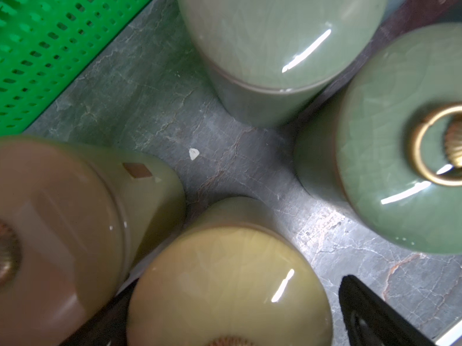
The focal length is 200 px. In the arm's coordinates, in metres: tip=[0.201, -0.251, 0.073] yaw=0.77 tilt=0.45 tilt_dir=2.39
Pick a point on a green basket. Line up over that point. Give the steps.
Green basket: pixel (33, 43)
Where the gripper would land: (245, 286)
Gap right in the picture ≈ -0.118 m
Gap up in the picture ≈ 0.120 m
Picture right, in the arm's axes = (cos(yaw), sin(yaw)) = (cos(0.77), sin(0.77)) = (0.718, 0.696)
Picture up, in the arm's axes = (-sin(yaw), cos(yaw)) = (-0.696, 0.718)
Move = gap right * picture right + gap up * picture up = -0.118 * (0.718, 0.696) + 0.120 * (-0.696, 0.718) = (-0.168, 0.004) m
Goal = tip + move = (0.201, -0.251) + (-0.168, 0.004) = (0.033, -0.247) m
Distance to move = sqrt((-0.168)^2 + 0.004^2) = 0.168 m
Already lined up (within 0.02 m)? 0.168 >= 0.02, so no
